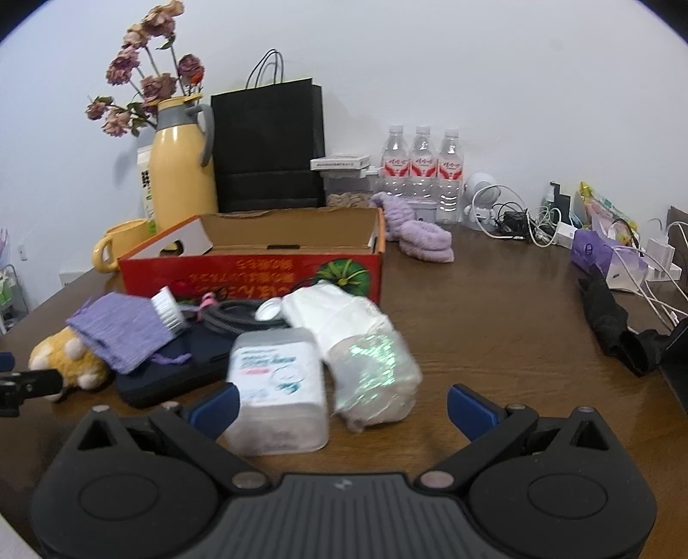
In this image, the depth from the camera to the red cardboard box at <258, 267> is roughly 319 millimeters.
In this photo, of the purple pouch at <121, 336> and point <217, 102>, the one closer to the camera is the purple pouch at <121, 336>.
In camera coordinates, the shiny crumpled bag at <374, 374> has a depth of 184 millimeters.
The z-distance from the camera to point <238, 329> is 251 millimeters.
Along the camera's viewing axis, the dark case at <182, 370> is 225 millimeters out.
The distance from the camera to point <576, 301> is 367 millimeters.
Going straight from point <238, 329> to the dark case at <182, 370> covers 57 millimeters.
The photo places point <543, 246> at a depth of 576 millimeters.
